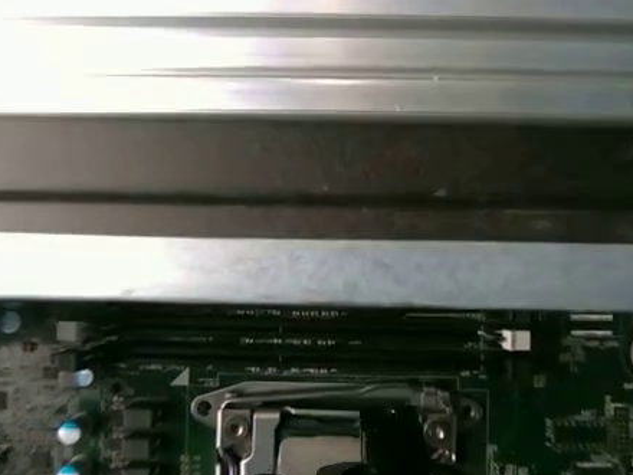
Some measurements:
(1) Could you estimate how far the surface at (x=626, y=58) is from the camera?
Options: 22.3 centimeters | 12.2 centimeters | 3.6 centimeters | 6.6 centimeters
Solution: 22.3 centimeters
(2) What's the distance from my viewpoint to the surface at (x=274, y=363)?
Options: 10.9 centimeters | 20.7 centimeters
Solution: 20.7 centimeters
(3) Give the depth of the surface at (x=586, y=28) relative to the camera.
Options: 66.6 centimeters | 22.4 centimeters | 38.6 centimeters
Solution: 22.4 centimeters
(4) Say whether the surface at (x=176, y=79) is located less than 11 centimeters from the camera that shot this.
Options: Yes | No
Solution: No
